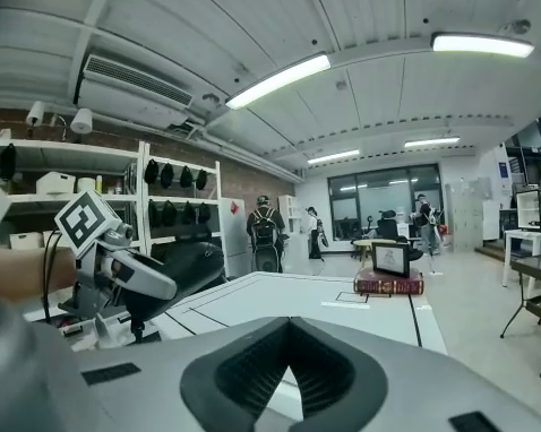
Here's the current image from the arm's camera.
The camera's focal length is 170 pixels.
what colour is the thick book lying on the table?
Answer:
dark red
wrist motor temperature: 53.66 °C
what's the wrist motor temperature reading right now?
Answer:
53.66 °C
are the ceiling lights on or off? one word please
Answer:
on
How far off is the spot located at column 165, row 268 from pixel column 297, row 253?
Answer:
About 4.29 m.
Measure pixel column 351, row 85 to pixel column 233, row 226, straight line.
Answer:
About 2.68 m.
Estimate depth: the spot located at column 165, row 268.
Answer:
About 0.21 m.
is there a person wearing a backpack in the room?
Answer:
yes, there is
